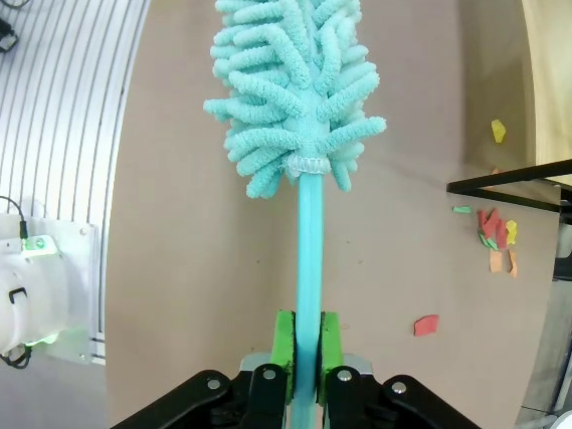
* **closer one (the spot at pixel (109,96), the spot at pixel (187,133)):** the spot at pixel (187,133)
* **the spot at pixel (485,32) / the spot at pixel (211,204) distance:** 40.2 cm
* **the spot at pixel (162,105) depth value:** 40.4 cm
* **the spot at pixel (211,204) distance from lens:** 39.9 cm
* **lens-to-spot at pixel (514,90) distance:** 37.8 cm
* **the spot at pixel (485,32) distance from viewpoint:** 38.1 cm
* **measured depth of the spot at pixel (156,194):** 40.3 cm
